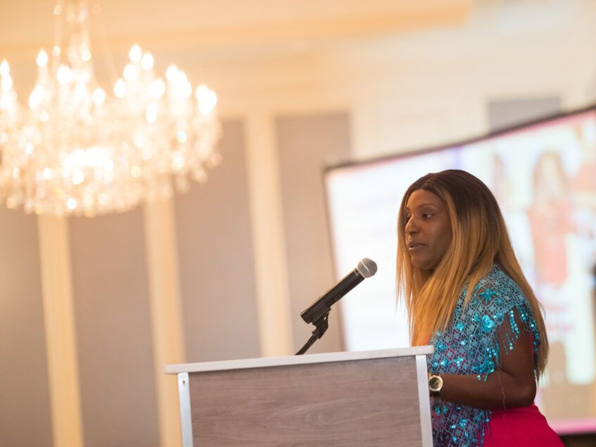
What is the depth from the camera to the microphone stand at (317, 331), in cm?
421.7
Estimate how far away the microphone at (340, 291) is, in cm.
420.8
